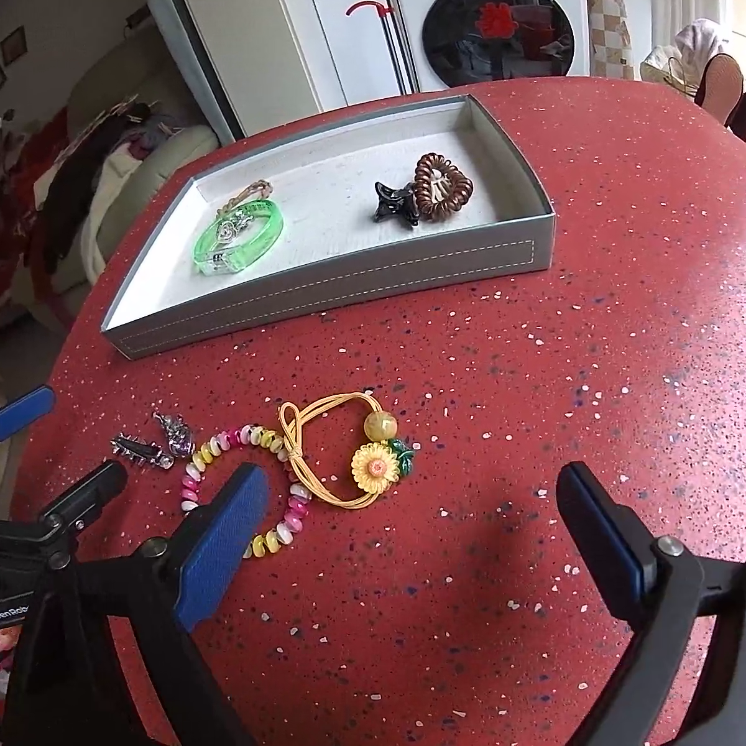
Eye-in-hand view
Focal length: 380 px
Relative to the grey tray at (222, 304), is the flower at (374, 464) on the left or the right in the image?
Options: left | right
right
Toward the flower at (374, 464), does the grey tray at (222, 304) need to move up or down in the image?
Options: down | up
down
